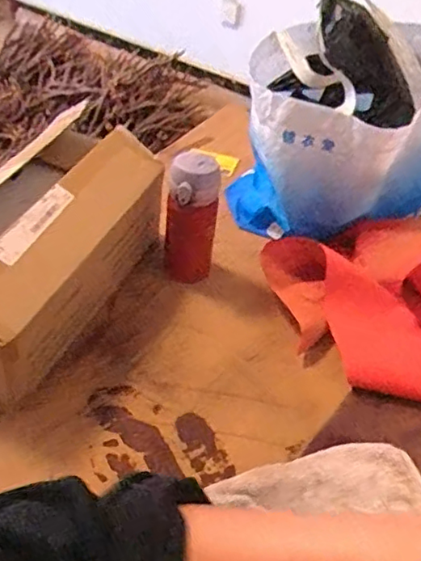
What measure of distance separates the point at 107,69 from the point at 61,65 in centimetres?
25.5

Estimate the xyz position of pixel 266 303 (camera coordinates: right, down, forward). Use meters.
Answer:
(0.073, 0.031, 0.775)

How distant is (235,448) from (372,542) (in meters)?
0.355

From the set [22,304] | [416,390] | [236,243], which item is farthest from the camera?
[236,243]

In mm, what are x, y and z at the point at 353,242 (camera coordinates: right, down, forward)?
(200, -51, 842)

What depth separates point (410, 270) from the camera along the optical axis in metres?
0.733

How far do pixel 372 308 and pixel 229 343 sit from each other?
0.605 feet

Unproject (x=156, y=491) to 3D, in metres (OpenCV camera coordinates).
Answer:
(-0.032, 0.125, 0.333)

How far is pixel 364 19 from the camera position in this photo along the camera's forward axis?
71.6 cm

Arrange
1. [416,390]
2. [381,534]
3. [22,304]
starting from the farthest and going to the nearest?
1. [416,390]
2. [22,304]
3. [381,534]

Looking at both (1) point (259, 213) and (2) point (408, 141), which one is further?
(1) point (259, 213)

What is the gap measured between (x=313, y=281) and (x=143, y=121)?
1863mm

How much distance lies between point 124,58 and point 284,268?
2.170 metres

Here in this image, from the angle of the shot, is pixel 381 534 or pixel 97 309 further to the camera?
pixel 97 309

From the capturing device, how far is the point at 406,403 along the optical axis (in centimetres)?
68.3

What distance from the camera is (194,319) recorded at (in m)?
0.751

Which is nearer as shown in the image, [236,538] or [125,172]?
[236,538]

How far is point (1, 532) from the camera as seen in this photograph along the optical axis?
12.47 inches

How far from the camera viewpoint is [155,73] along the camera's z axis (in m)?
2.558

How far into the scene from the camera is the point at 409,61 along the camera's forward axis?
72.5cm

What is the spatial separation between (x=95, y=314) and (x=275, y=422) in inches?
9.99

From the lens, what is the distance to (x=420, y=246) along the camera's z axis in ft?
2.401

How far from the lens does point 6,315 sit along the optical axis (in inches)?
21.87
